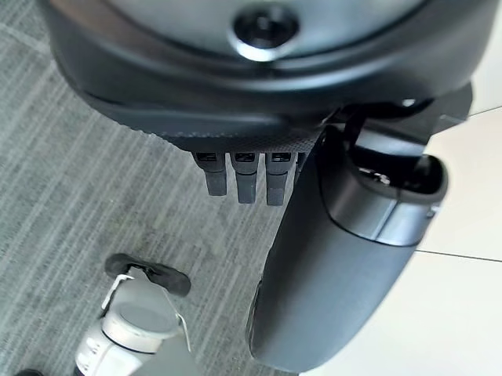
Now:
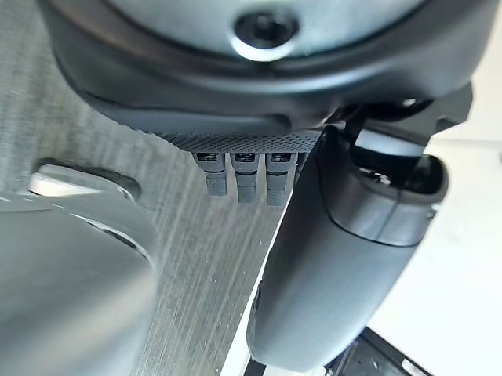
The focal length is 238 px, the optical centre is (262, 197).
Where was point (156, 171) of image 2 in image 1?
[209, 269]
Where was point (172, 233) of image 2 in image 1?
[212, 337]
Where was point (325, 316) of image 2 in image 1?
moved
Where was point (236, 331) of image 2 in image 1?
out of view
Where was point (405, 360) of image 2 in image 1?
out of view
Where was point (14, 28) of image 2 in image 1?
[128, 155]
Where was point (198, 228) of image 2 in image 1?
[237, 333]
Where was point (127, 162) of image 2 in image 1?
[186, 260]
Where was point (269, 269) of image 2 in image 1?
on the gripper
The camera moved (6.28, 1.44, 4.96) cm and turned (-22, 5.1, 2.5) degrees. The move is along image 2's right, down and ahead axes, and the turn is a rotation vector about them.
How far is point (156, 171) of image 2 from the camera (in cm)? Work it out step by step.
Same point in image 1: (209, 269)
Lens distortion: small
Without the rotation = (209, 269) rotated by (22, -5.1, -2.5) degrees = (190, 179)
Shift in x = 190 - 156 = 34 px
Pixels from centre = 190 - 262 = -72 px
Depth = (focal length × move right - pixels from centre × move ahead) / shift = (238 × 6.28 - (-72) × 4.96) / 34 = (1494.64 - (-357.12)) / 34 = 1851.76 / 34 = 54.5 cm
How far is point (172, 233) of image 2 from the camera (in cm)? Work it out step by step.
Same point in image 1: (212, 337)
Lens distortion: small
Without the rotation = (212, 337) rotated by (22, -5.1, -2.5) degrees = (201, 236)
Shift in x = 201 - 172 = 29 px
Pixels from centre = 201 - 262 = -61 px
Depth = (focal length × move right - pixels from centre × move ahead) / shift = (238 × 6.28 - (-61) × 4.96) / 29 = (1494.64 - (-302.56)) / 29 = 1797.2 / 29 = 62.0 cm
